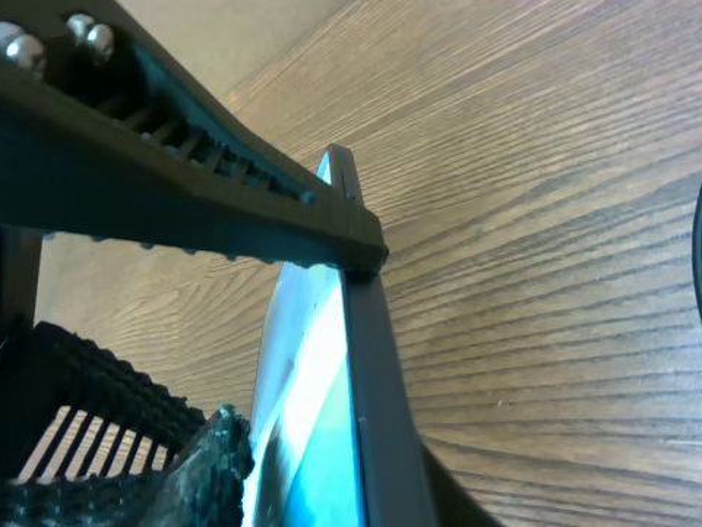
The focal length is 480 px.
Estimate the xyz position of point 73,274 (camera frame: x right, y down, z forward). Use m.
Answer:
(-0.459, 0.018, 0.752)

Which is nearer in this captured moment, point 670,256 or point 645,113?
point 670,256

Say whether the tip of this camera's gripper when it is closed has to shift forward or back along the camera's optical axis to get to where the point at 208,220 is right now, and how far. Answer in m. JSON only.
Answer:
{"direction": "back", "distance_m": 0.029}

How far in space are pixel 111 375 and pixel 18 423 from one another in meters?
0.026

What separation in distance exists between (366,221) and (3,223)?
56mm

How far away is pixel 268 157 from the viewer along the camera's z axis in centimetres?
8.4

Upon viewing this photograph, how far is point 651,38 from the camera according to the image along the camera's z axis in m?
0.230

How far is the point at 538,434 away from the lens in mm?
202

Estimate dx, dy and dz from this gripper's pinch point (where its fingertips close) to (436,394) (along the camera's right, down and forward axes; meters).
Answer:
(0.049, 0.030, 0.144)

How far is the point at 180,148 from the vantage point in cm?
7.9

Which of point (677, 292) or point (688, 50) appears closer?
point (677, 292)

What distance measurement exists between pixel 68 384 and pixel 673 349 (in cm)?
20.5

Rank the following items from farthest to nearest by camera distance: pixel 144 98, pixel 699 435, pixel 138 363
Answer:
pixel 138 363, pixel 699 435, pixel 144 98

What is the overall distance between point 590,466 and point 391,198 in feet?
0.600

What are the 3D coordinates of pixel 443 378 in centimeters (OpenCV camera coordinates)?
(4.6, 5.7, 23.9)

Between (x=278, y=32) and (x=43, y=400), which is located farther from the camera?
(x=278, y=32)

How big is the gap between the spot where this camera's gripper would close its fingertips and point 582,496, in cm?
14.0

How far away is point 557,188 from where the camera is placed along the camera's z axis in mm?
235

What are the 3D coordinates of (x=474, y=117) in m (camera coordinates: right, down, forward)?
(0.073, -0.086, 0.286)

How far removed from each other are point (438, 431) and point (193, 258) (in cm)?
32.2

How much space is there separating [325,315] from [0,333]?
88 mm

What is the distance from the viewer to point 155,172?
0.193ft

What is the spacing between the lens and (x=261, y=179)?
0.269 ft

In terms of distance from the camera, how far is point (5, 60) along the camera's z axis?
0.050 metres

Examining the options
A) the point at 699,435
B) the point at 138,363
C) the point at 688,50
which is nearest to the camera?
the point at 699,435

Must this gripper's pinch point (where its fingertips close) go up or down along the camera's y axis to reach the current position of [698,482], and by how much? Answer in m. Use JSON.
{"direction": "down", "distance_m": 0.038}

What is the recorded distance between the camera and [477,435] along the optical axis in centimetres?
21.8
